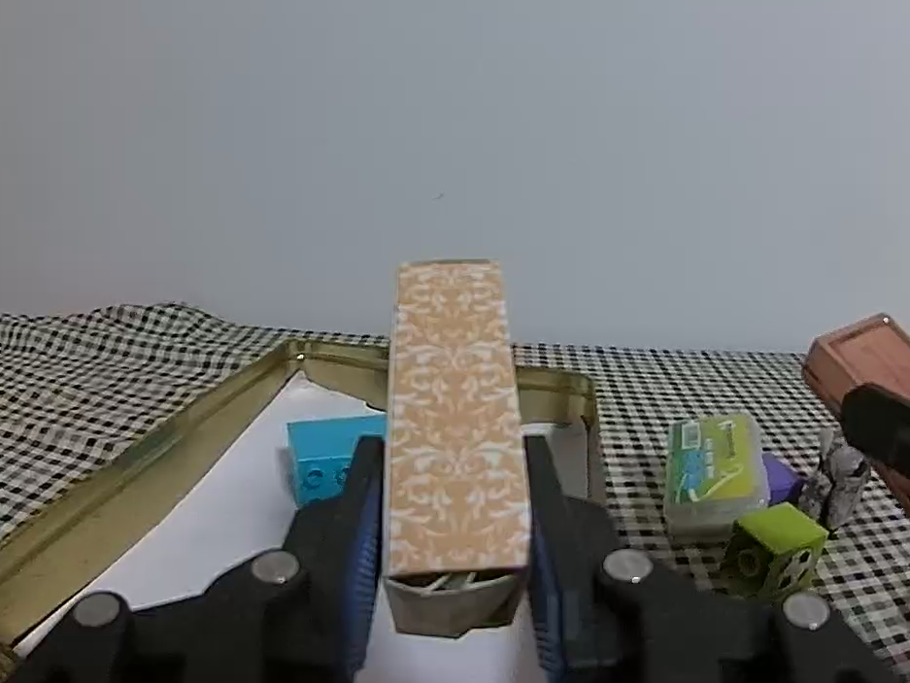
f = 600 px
How much is the width of the long orange patterned box?
A) 0.024m B) 0.049m
A
Guess how far the long orange patterned box is from the lens.
A) 0.105m B) 0.172m C) 0.039m D) 0.064m
A
Which one is more distant from the lens: the green cube or the purple block?
A) the green cube B) the purple block
B
So how far is the shallow gold tin tray seen at (117, 495) from the long orange patterned box seen at (457, 436)?
A) 0.199m B) 0.284m
A
